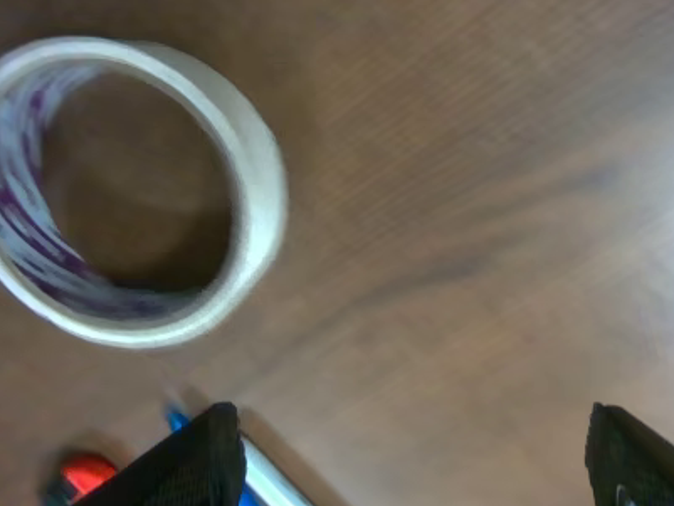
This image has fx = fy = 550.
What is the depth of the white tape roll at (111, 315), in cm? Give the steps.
True size ≈ 9.1 cm
Edge pixels: (10, 289), (221, 77)
Apparent size = sqrt((221 - 10)^2 + (289 - 77)^2) = 299 px
Depth = focal length * true size / apparent size = 550 * 9.1 / 299 = 16.7 cm
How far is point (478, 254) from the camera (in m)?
0.18
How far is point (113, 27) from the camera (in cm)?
16.6
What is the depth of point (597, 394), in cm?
19.3
